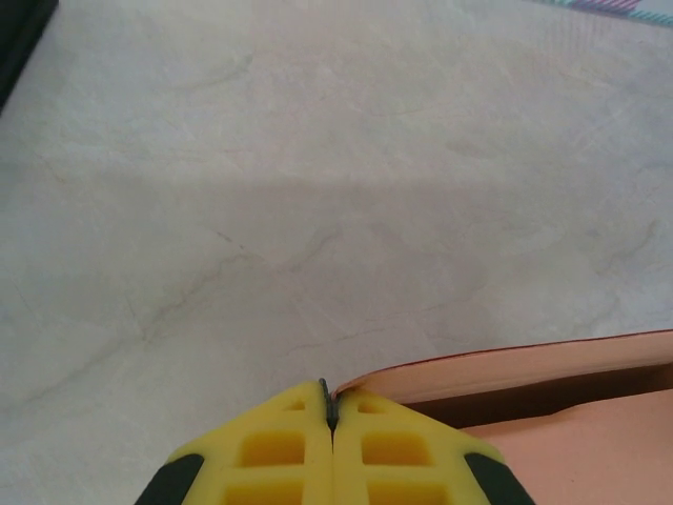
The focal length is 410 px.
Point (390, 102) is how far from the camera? 12.2 inches.
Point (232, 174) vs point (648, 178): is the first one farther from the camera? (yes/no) No.
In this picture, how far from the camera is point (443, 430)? 2.7 inches.
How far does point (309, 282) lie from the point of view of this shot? 9.4 inches.
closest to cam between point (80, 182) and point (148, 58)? Point (80, 182).
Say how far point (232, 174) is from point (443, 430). 8.4 inches.
